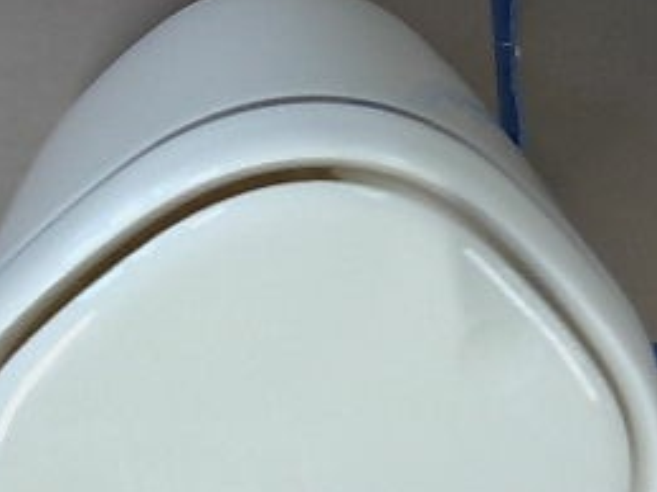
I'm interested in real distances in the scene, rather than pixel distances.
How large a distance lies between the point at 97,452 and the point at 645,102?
19.4cm

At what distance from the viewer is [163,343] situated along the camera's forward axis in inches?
7.69

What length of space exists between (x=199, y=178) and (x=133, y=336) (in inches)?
1.14

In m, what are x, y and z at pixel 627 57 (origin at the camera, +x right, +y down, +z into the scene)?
(0.082, -0.052, 0.322)

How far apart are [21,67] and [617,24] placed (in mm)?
161

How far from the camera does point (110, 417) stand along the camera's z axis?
0.20 meters

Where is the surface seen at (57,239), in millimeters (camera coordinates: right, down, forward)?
(-45, -1, 192)

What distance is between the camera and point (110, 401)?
20.0 cm

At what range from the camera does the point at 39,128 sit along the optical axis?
31.9cm

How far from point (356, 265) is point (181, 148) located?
3.5 cm

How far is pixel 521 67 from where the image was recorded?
12.64 inches

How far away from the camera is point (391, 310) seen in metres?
0.20

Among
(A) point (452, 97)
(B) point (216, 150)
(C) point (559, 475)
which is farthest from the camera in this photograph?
(A) point (452, 97)

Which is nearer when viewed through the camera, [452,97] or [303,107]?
[303,107]

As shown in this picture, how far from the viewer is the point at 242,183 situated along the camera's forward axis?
0.616 feet

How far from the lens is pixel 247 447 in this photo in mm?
207

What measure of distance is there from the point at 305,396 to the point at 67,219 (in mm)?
51

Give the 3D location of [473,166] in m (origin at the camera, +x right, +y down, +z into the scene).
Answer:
(0.024, -0.013, 0.195)

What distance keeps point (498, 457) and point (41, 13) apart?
0.17 metres

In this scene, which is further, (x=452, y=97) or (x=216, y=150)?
(x=452, y=97)

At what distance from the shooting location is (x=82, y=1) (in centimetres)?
30.3

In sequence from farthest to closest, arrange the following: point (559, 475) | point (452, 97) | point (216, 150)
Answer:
point (452, 97), point (559, 475), point (216, 150)
